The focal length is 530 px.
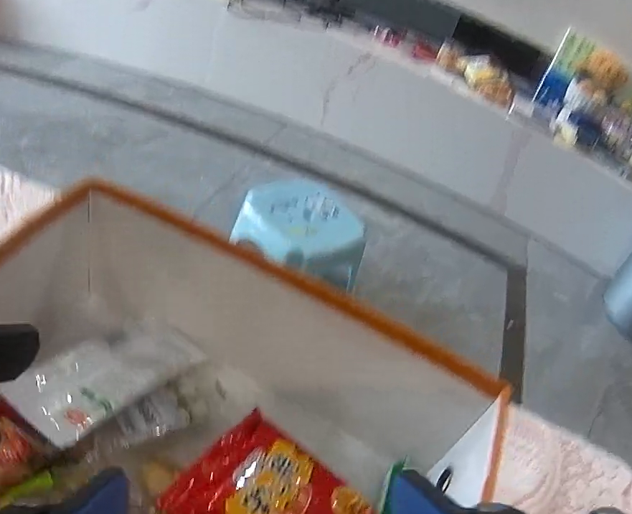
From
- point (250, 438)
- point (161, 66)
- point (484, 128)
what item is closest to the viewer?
point (250, 438)

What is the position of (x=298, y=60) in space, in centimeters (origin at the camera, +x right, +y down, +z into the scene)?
(-4.1, -56.4, 147.0)

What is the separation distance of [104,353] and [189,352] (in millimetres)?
65

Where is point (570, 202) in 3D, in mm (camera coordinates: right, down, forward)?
(730, -181, 1425)

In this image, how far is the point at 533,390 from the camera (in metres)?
1.059

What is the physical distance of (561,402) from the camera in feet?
3.478

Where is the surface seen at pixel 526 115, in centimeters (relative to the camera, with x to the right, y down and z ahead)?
(59.7, -41.9, 142.0)

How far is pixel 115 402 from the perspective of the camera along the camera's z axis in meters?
0.282

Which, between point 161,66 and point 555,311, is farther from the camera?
point 161,66

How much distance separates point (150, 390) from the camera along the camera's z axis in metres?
0.312

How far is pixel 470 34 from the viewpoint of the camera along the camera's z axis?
1.550 meters

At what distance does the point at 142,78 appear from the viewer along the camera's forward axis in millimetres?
1599

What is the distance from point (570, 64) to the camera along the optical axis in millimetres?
1421

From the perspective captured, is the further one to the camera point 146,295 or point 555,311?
point 555,311

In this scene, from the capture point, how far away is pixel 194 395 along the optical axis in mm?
339

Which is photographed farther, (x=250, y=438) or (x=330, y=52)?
(x=330, y=52)

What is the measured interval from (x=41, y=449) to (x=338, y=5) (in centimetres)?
166.7

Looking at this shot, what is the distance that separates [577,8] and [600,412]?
3.691 ft

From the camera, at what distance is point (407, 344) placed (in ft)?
0.972

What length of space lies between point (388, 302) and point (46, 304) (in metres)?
0.868

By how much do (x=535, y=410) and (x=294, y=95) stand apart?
42.02 inches

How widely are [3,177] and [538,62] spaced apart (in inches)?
60.77

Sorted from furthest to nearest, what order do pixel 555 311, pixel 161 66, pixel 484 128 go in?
1. pixel 161 66
2. pixel 484 128
3. pixel 555 311
